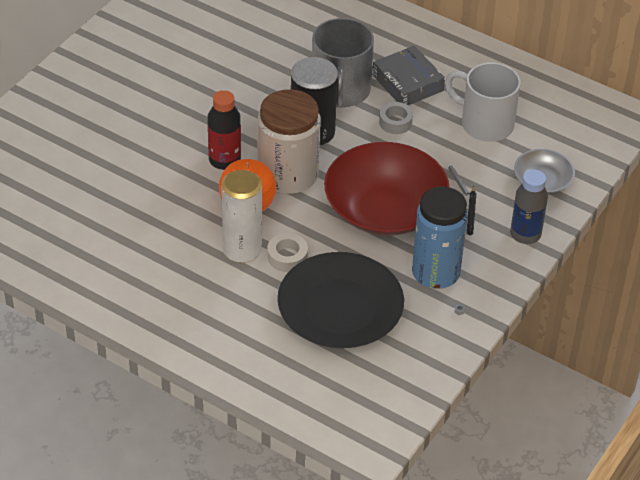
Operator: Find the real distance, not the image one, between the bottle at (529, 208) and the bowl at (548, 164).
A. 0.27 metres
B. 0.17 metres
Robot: B. 0.17 metres
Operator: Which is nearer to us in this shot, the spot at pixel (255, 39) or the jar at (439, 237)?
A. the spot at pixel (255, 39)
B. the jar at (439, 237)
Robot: B. the jar at (439, 237)
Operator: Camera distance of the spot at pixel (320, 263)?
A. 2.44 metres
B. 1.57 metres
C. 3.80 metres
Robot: A. 2.44 metres
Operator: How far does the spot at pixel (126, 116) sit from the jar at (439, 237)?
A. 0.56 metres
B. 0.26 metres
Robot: A. 0.56 metres
